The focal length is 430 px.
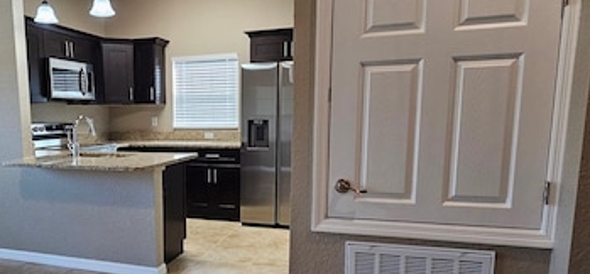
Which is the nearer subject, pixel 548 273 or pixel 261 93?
pixel 548 273

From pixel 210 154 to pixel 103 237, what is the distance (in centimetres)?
193

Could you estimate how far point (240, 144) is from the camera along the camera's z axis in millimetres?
4771

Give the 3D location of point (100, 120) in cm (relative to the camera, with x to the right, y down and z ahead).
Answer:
(-260, -23, 540)

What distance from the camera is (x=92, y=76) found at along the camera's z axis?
15.9ft

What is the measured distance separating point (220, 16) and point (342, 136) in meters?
3.84

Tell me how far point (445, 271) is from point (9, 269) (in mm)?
3057

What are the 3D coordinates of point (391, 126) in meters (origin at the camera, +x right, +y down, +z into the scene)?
(0.37, -0.04, 1.90)

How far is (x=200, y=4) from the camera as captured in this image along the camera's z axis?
210 inches

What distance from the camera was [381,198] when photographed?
193cm

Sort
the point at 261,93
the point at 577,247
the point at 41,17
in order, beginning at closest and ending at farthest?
the point at 577,247, the point at 41,17, the point at 261,93

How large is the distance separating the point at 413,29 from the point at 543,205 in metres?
0.83

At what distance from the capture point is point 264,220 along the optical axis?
4.67 metres

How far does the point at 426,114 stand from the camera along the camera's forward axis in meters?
1.88

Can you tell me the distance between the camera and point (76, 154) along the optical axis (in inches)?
127

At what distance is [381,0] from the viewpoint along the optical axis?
1871mm

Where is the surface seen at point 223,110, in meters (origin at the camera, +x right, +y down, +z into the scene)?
(-0.92, -0.33, 5.38)

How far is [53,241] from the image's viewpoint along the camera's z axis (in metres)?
3.10

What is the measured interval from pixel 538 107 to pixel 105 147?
13.8 feet

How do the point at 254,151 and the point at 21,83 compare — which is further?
the point at 254,151

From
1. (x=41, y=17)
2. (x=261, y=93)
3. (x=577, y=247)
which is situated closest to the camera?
(x=577, y=247)

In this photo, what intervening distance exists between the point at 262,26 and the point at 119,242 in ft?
10.4

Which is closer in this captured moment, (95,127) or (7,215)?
(7,215)
